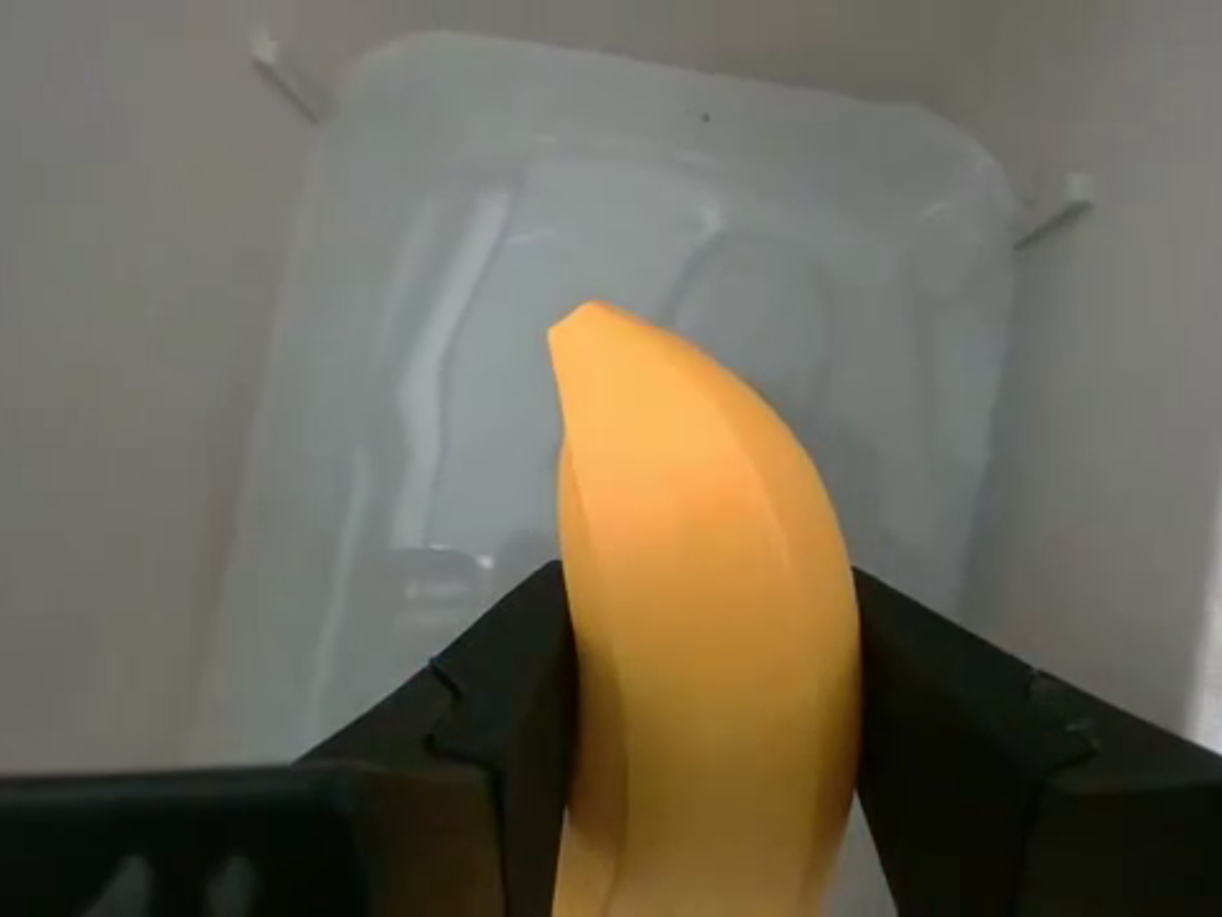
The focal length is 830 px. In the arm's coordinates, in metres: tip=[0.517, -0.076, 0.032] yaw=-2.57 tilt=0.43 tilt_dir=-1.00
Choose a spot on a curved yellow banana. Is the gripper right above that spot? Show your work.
Curved yellow banana: at (696, 551)
Where the gripper would land: (717, 611)
Offset right in the image: about -0.004 m
Offset up in the image: about 0.009 m
Image right, in the arm's axes = (cos(yaw), sin(yaw)) = (cos(-2.57), sin(-2.57)) = (-0.841, -0.541)
Image up, in the arm's axes = (-sin(yaw), cos(yaw)) = (0.541, -0.841)
Move = offset right * image right + offset up * image up = -0.004 * (-0.841, -0.541) + 0.009 * (0.541, -0.841) = (0.008, -0.005) m
New position = tip + move = (0.517, -0.076) + (0.008, -0.005) = (0.525, -0.081) m
Distance to move = sqrt(0.008^2 + (-0.005)^2) = 0.009 m
Lined up (within 0.02 m)? 0.009 < 0.02, so yes
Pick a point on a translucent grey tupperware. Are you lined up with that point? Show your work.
Translucent grey tupperware: at (393, 383)
Where the gripper would land: (717, 611)
Offset right in the image: about -0.051 m
Offset up in the image: about 0.035 m
Image right, in the arm's axes = (cos(yaw), sin(yaw)) = (cos(-2.57), sin(-2.57)) = (-0.841, -0.541)
Image up, in the arm's axes = (-sin(yaw), cos(yaw)) = (0.541, -0.841)
Move = offset right * image right + offset up * image up = -0.051 * (-0.841, -0.541) + 0.035 * (0.541, -0.841) = (0.062, -0.002) m
New position = tip + move = (0.517, -0.076) + (0.062, -0.002) = (0.579, -0.078) m
Distance to move = sqrt(0.062^2 + (-0.002)^2) = 0.062 m
Lined up (within 0.02 m)? 0.062 >= 0.02, so no
